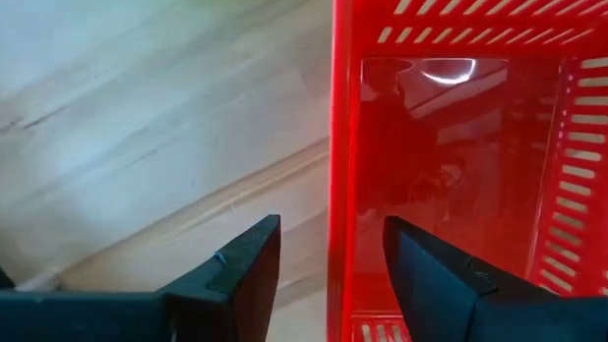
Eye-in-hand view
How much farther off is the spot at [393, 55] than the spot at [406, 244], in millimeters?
about 49 mm
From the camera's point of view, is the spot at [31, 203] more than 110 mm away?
yes
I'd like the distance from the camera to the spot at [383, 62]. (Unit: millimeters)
about 137 mm
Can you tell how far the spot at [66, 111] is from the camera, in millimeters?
about 146 mm
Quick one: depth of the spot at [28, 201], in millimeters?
about 157 mm
